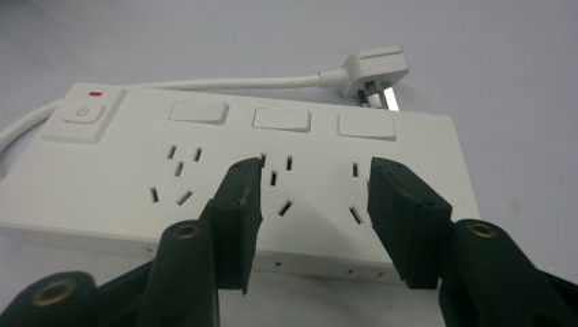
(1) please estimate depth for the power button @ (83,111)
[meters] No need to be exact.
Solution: The depth is 0.15 m.
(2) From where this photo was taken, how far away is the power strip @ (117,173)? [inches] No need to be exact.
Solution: Close to 5 in.
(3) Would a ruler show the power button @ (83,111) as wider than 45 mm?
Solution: No
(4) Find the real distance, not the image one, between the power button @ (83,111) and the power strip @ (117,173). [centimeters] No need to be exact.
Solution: Looks like 5 cm.
